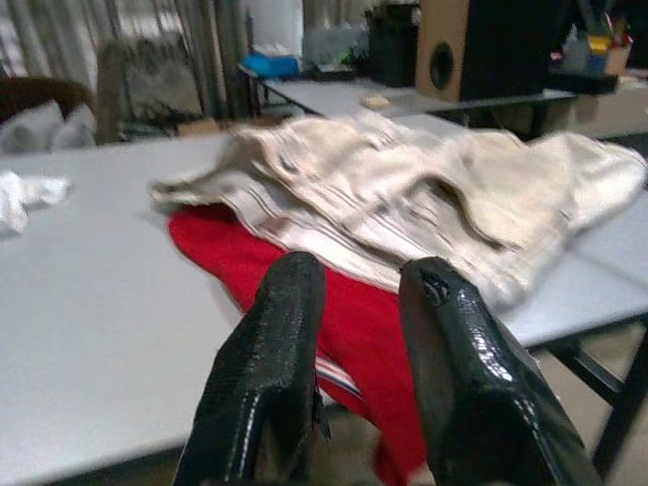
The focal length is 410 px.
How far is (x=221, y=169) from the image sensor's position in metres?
0.451

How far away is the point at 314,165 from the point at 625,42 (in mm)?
1196

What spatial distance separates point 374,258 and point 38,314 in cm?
26.4

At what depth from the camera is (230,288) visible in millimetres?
328

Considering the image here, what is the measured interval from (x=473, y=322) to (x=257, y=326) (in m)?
0.036

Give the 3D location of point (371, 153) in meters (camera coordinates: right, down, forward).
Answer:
(0.046, -0.099, 0.450)

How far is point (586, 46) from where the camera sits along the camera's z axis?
3.647ft

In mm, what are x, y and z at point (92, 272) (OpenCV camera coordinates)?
(-211, 26, 364)

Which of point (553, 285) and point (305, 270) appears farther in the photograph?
point (553, 285)

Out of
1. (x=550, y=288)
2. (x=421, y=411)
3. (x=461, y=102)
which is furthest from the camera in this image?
(x=461, y=102)

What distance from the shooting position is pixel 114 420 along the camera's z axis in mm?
225

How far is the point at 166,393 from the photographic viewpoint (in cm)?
24.1

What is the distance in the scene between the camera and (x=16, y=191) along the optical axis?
519mm

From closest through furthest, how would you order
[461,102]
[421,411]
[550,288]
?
[421,411], [550,288], [461,102]

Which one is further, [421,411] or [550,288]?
[550,288]

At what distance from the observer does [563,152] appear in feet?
1.593

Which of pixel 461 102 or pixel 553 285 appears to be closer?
pixel 553 285

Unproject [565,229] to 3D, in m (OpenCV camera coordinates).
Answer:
(0.215, -0.013, 0.371)

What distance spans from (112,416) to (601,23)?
146.0 cm

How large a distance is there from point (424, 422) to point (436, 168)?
34.5 cm

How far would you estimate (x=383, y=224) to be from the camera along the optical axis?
352 millimetres

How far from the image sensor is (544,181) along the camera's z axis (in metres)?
0.441

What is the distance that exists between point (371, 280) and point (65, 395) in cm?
21.0
